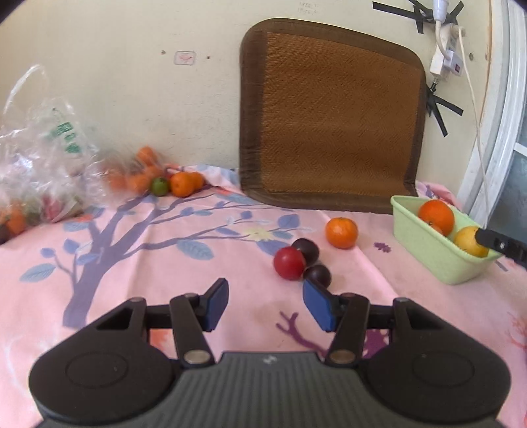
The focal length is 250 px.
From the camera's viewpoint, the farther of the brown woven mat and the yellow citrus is the brown woven mat.
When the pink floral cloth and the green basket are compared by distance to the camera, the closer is the pink floral cloth.
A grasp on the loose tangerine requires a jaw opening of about 1.6 inches.
